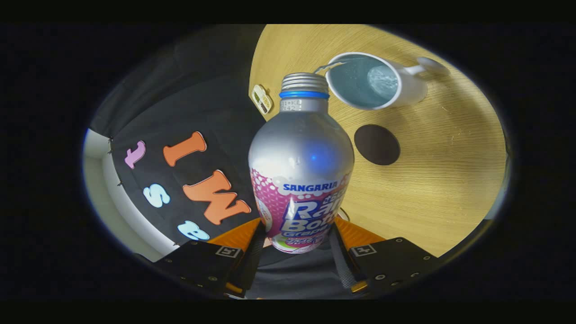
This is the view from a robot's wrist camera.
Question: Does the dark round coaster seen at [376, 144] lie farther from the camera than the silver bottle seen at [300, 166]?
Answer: yep

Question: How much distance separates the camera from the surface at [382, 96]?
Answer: about 16.4cm

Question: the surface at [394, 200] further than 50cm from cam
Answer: nope

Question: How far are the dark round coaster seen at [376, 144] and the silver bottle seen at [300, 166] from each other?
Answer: about 23.7cm

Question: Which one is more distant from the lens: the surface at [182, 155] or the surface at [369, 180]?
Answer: the surface at [182, 155]

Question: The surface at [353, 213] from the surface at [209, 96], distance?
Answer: about 102.5cm

